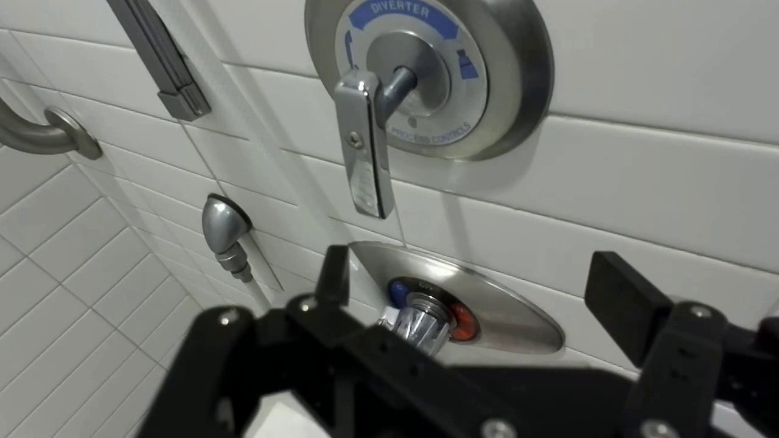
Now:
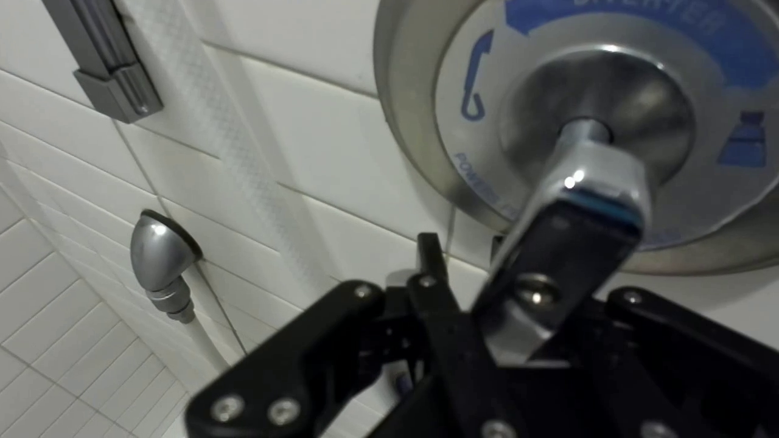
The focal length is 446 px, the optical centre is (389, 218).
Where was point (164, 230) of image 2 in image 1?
[223, 206]
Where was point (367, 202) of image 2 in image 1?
[335, 149]
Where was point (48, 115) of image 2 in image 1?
[142, 132]
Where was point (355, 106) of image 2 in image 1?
[311, 86]
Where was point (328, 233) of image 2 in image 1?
[321, 180]
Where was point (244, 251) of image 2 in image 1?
[277, 213]
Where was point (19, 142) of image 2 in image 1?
[123, 159]
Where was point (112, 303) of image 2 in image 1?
[195, 294]
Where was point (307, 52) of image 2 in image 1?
[280, 58]
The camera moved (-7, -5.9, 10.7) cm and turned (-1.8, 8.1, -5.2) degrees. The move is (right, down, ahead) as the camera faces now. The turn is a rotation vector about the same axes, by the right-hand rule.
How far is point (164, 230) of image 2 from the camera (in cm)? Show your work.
In image 1: (223, 206)
Lens distortion: small
Corrected for the turn = (223, 206) rotated by (1.8, -8.1, 5.2) degrees = (149, 172)
Parallax in y = 172 - 230 = -58 px
Pixels from centre = 172 - 218 = -46 px
Depth = (focal length * move down - pixels from centre * move ahead) / parallax = (446 * (-5.9) - (-46) * 10.7) / (-58) = (-2631.4 - (-492.2)) / (-58) = -2139.2 / (-58) = 36.9 cm
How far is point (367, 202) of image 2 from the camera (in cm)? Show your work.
In image 1: (335, 149)
Lens distortion: small
Corrected for the turn = (335, 149) rotated by (1.8, -8.1, 5.2) degrees = (276, 125)
Parallax in x = 276 - 367 = -91 px
Pixels from centre = 276 - 389 = -113 px
Depth = (focal length * move right - pixels from centre * move ahead) / parallax = (446 * (-7) - (-113) * 10.7) / (-91) = (-3122 - (-1209.1)) / (-91) = -1912.9 / (-91) = 21.0 cm
